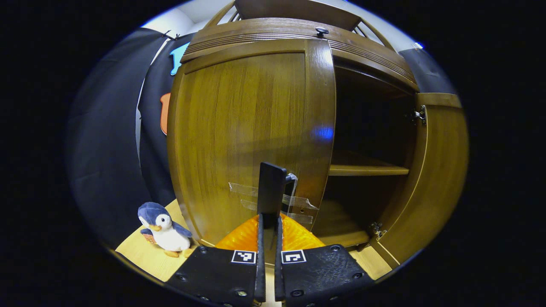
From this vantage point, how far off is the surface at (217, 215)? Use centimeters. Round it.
Approx. 20 centimeters

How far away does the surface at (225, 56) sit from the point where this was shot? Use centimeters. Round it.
Approx. 13 centimeters

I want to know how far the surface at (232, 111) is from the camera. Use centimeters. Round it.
Approx. 14 centimeters

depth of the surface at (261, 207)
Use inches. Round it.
Approx. 5 inches

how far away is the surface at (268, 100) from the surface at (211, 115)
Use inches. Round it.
Approx. 3 inches

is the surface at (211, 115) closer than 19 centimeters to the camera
Yes

